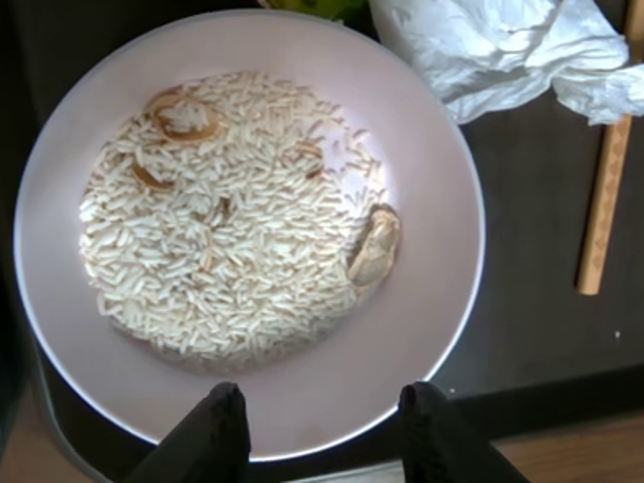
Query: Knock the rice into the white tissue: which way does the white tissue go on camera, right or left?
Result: right
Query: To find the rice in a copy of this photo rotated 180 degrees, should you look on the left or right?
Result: right
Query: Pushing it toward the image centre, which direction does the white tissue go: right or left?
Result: left
